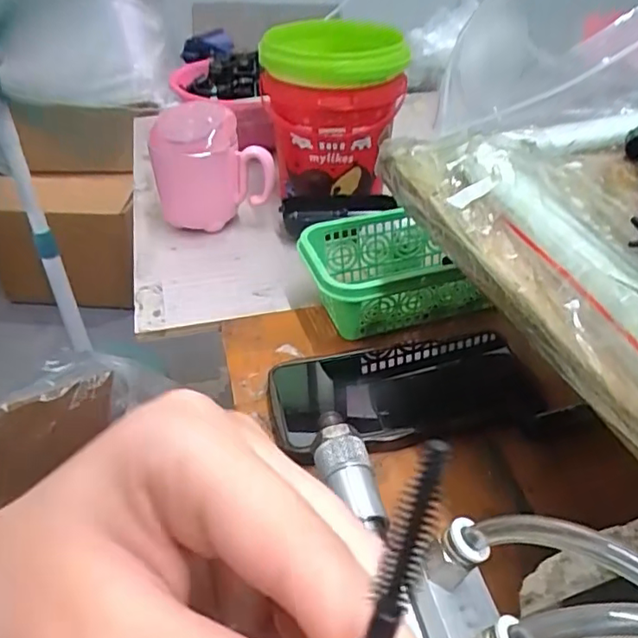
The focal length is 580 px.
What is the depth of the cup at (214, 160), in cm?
53.6
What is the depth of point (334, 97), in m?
0.49
